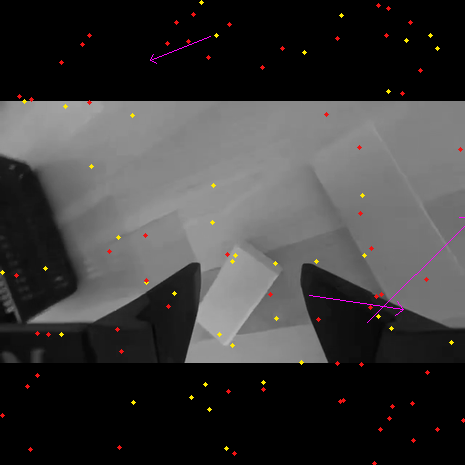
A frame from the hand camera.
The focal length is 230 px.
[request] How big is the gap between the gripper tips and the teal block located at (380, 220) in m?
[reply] around 0.061 meters
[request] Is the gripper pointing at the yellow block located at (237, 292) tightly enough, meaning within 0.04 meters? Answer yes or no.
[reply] yes
